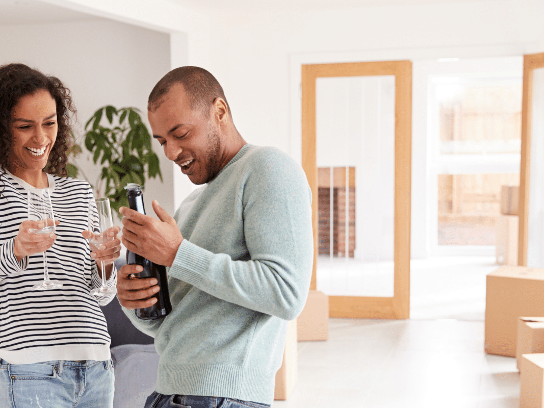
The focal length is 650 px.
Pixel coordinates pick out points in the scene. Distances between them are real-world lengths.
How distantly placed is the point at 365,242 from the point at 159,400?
13.6 ft

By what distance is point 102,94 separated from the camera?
5.45 metres

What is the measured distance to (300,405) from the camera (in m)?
3.39

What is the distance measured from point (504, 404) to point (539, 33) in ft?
9.09

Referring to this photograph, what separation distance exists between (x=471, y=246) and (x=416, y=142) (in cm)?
164

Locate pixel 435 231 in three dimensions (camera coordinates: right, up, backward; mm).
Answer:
(2112, -361, -8533)

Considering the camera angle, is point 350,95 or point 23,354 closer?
point 23,354

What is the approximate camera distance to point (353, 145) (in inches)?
205

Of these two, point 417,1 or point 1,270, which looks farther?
point 417,1

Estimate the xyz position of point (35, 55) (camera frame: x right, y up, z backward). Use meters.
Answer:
(-2.06, 1.29, -5.51)

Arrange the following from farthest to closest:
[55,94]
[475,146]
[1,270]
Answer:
[475,146] → [55,94] → [1,270]

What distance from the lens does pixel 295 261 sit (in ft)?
3.17

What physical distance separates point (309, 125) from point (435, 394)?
2.42m

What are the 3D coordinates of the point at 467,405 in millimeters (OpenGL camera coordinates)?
(1005, -1042, -3402)

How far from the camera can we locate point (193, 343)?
1.02 meters

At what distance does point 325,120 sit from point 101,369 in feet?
13.2

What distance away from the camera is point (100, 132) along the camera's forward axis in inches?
198

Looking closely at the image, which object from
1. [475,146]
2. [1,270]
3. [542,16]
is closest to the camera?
[1,270]

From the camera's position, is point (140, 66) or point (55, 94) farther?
point (140, 66)

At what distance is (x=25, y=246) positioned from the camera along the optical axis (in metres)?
1.22

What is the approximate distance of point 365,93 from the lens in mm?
5143

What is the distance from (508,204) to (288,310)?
728 cm

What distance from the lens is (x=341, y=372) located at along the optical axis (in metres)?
3.94
